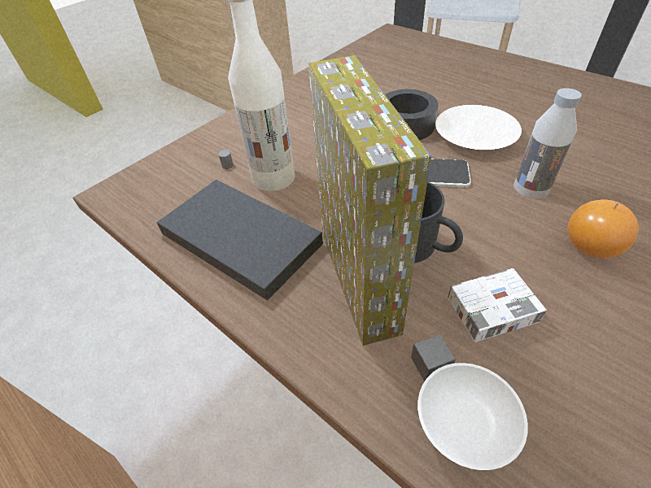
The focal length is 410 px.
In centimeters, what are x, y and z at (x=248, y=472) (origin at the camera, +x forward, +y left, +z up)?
(111.1, 20.7, -61.3)

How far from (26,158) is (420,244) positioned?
7.943 feet

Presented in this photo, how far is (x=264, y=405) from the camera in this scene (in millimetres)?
1231

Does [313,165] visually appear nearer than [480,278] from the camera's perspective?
No

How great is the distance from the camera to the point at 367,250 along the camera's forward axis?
0.371 m

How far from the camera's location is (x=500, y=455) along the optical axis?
1.295ft

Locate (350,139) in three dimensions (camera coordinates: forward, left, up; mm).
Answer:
(333, -20, 84)

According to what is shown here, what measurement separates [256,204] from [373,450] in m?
0.384

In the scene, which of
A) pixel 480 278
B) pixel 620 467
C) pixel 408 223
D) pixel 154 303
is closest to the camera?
pixel 408 223

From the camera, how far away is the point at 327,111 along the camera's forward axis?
15.47 inches

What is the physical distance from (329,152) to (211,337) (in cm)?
112.0

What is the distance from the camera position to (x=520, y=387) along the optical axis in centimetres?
45.4

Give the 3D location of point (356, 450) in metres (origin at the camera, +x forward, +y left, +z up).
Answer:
(1.132, -0.086, -0.567)

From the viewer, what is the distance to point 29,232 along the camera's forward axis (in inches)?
70.98

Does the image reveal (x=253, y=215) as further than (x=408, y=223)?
Yes

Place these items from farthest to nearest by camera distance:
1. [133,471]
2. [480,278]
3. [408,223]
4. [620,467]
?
[133,471]
[480,278]
[620,467]
[408,223]

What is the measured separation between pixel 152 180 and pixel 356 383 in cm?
51.8

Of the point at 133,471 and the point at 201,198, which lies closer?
the point at 201,198

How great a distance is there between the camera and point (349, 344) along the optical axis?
1.643ft

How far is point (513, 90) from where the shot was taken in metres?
0.889

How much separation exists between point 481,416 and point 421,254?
0.717 feet

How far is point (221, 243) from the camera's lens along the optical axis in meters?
0.590

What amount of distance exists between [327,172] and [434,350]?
23.1cm
